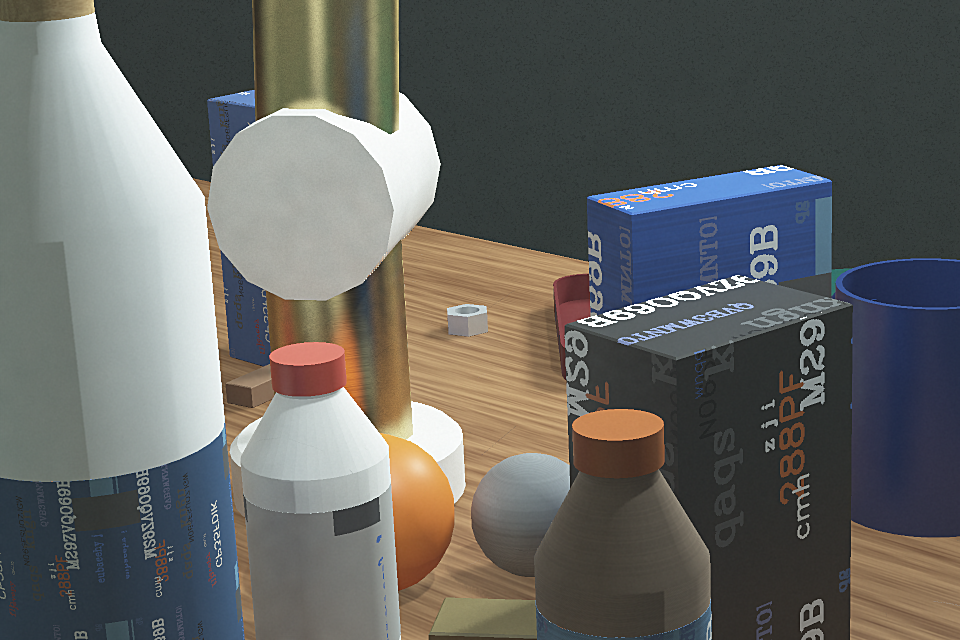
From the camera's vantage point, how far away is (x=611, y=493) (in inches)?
24.89

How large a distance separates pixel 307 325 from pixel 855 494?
0.276 metres

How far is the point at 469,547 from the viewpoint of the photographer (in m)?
0.936

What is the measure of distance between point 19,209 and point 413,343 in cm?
66.9

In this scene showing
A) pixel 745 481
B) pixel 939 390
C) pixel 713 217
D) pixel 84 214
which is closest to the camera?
pixel 84 214

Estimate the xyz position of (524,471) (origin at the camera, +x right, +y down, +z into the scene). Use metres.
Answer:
(0.020, 0.068, 0.879)

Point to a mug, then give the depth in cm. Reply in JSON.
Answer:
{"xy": [905, 395], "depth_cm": 90.5}

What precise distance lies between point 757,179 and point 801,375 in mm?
123

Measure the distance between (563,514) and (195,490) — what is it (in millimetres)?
121

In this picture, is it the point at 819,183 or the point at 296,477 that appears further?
the point at 819,183

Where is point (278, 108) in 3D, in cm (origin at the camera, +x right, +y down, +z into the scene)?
(-9.5, -9.9, 91.8)

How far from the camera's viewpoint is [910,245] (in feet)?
11.860

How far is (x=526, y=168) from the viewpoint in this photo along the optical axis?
11.605ft

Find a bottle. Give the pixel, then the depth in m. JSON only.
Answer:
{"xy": [621, 543], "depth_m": 0.629}

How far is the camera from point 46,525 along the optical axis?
2.027 feet

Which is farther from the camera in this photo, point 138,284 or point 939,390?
point 939,390

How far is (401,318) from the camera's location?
3.169 ft

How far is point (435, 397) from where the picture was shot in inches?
45.24

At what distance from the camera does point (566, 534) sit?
25.14 inches
